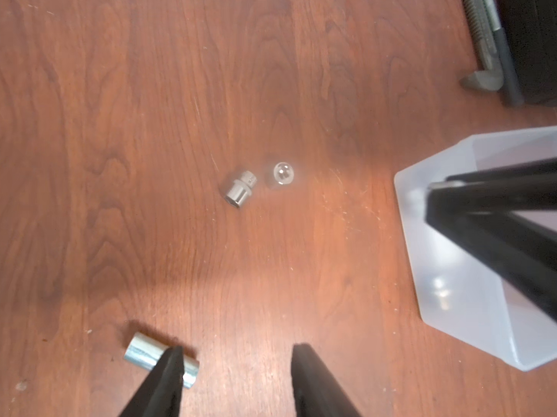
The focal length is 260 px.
The long socket located at (143, 353) is how far from the desktop located at (38, 131)? [inches] -> 6.2
Given 3.8 inches, is the long socket located at (143, 353) nearer the camera than that? -> no
How far from the camera would you say the desktop located at (38, 131) is? [inches] -> 6.0
Find the distance between pixel (496, 12) and the camera. [inches] -> 12.7
Tell me the distance from the viewpoint to pixel (214, 311). [inches] -> 7.3
So how far away from us is pixel (1, 308) in this picture? [inches] -> 5.3
How far from pixel (66, 291) is pixel (357, 65)? [inches] -> 11.9
Guess how far pixel (357, 65) is from the lens. [inches] -> 10.4
